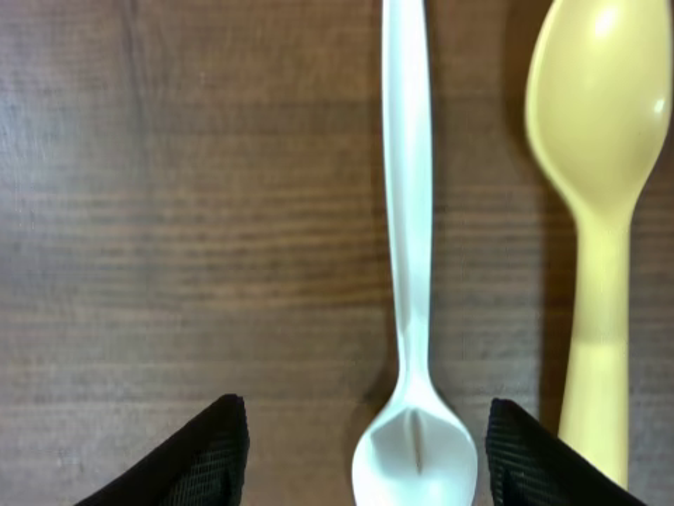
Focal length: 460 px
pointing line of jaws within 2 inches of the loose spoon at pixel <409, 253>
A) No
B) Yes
B)

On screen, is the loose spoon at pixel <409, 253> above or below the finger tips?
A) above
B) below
A)

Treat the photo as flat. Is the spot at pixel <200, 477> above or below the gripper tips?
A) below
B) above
A)

